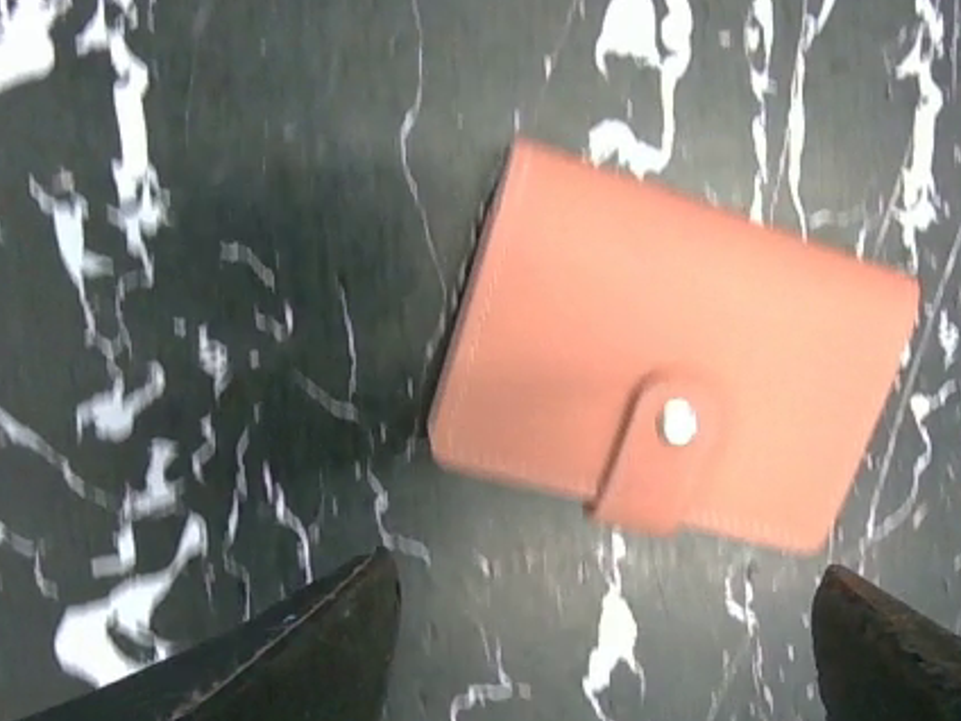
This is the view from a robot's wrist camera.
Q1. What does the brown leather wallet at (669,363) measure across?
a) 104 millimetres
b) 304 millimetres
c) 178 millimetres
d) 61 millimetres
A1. a) 104 millimetres

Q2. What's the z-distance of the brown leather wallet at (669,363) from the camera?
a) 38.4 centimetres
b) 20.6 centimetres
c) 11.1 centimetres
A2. b) 20.6 centimetres

